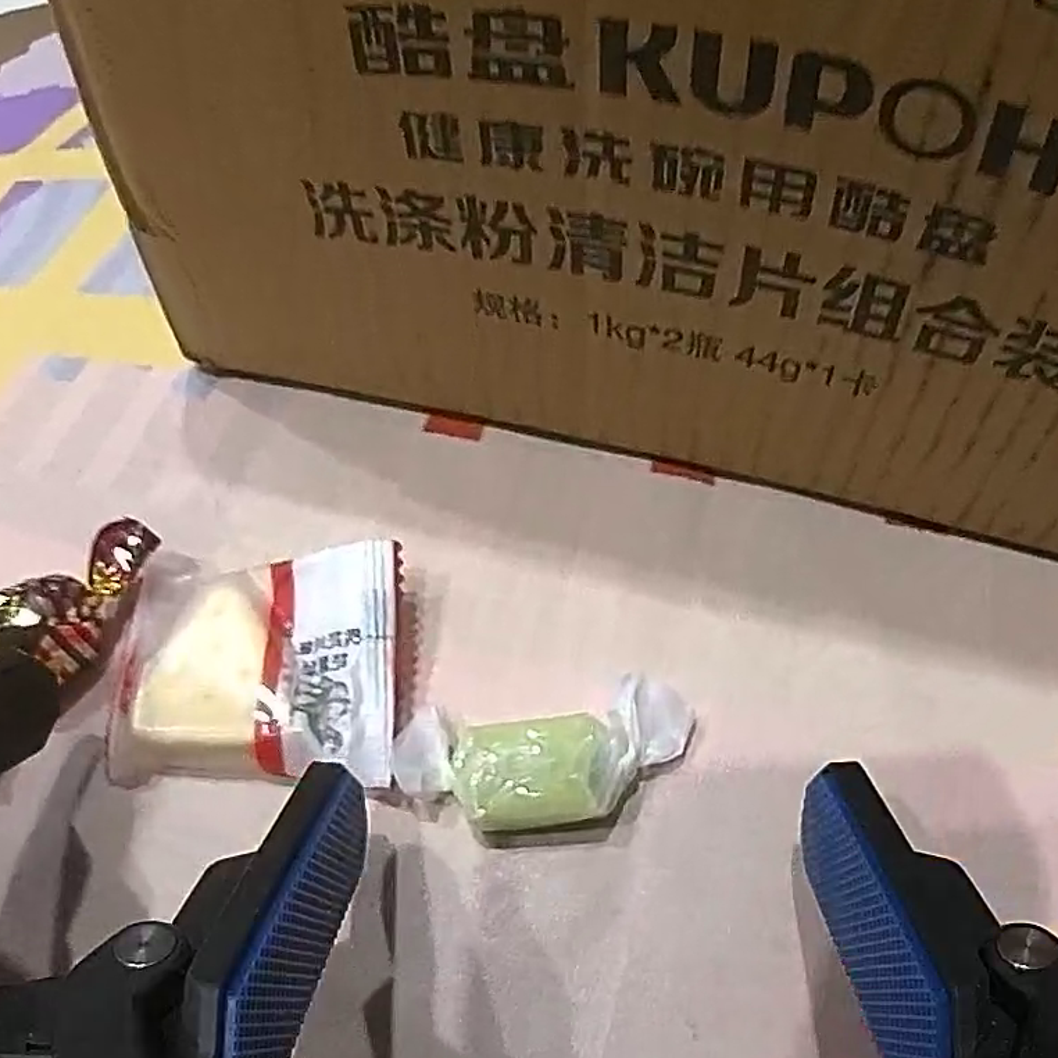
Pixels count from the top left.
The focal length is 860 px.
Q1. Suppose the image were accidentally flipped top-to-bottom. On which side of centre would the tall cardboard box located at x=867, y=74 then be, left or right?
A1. right

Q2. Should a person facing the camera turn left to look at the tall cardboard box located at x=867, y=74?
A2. yes

